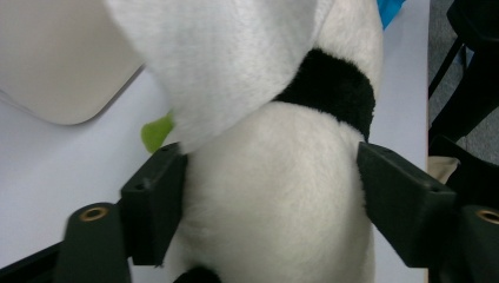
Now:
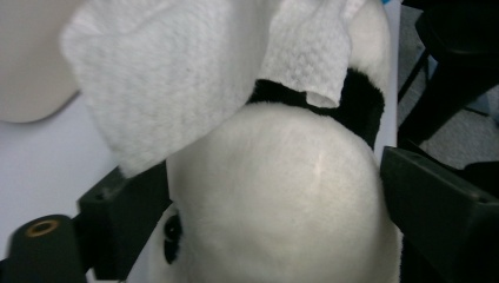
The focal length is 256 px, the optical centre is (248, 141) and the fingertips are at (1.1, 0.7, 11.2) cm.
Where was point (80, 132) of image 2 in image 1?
[119, 132]
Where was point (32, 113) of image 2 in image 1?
[77, 116]
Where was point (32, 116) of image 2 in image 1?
[77, 118]
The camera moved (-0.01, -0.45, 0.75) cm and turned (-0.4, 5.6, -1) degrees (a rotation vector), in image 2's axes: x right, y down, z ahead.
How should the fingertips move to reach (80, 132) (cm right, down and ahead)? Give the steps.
Match in image 1: (119, 132)
Lens distortion: small
With the camera's turn undone = (119, 132) rotated by (0.4, -5.6, 1) degrees = (86, 127)
Parallax in x = 86 - 80 = 6 px, too small to triangulate
Depth ≈ 21.9 cm
Right of the camera = (x - centre x) × depth / focal length = (80 - 248) × 21.9 / 256 = -14.4 cm
Down from the camera = (y - centre y) × depth / focal length = (132 - 141) × 21.9 / 256 = -0.8 cm
Offset = (right, down, depth) - fingertips = (-14.4, -0.8, 21.9) - (1.1, 0.7, 11.2) = (-15.5, -1.5, 10.7) cm
Would the fingertips close on that exact spot? no
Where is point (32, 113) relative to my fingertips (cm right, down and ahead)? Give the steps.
Match in image 1: (77, 116)
Lens distortion: small
With the camera's turn undone = (77, 116) rotated by (0.4, -5.6, 1) degrees = (39, 109)
Parallax in x = 39 - 32 = 7 px, too small to triangulate
Depth ≈ 20.2 cm
Right of the camera ≈ -17.3 cm
Down from the camera ≈ -2.2 cm
Offset = (right, down, depth) - fingertips = (-17.3, -2.2, 20.2) - (1.1, 0.7, 11.2) = (-18.4, -2.9, 9.0) cm
Would the fingertips close on that exact spot? no
